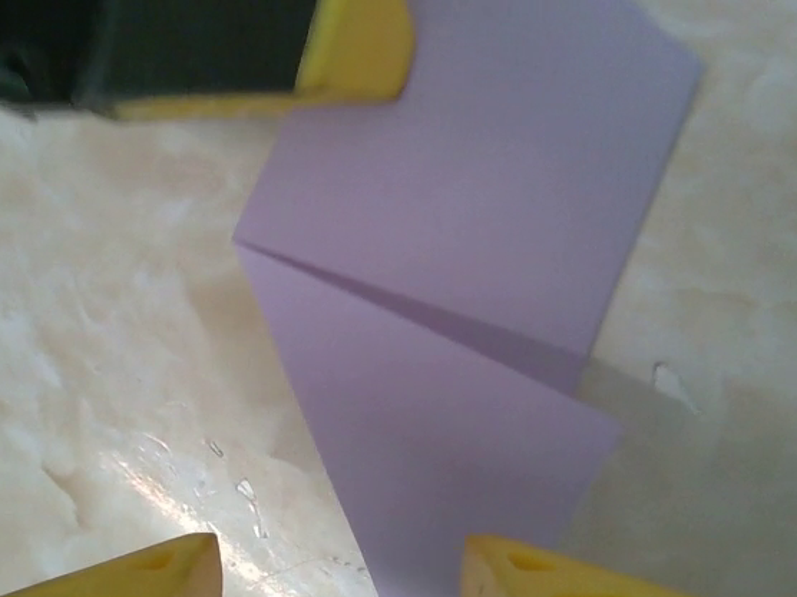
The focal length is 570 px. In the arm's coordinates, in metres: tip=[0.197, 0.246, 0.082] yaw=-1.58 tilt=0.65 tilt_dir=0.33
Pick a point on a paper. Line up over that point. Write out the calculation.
Paper: at (435, 239)
Where the gripper would land: (400, 510)
Gap right in the picture ≈ 0.012 m
Gap up in the picture ≈ 0.080 m
Picture right, in the arm's axes = (cos(yaw), sin(yaw)) = (cos(-1.58), sin(-1.58)) = (-0.009, -1.000)
Picture up, in the arm's axes = (-sin(yaw), cos(yaw)) = (1.000, -0.009)
Move = gap right × picture right + gap up × picture up = 0.012 × (-0.009, -1.000) + 0.080 × (1.000, -0.009) = (0.080, -0.013) m
Target = tip + move = (0.197, 0.246) + (0.080, -0.013) = (0.277, 0.233) m
Length of the move = √(0.080² + (-0.013)²) = 0.081 m
Lined up before moving (within 0.02 m)? 0.081 ≥ 0.02, so no
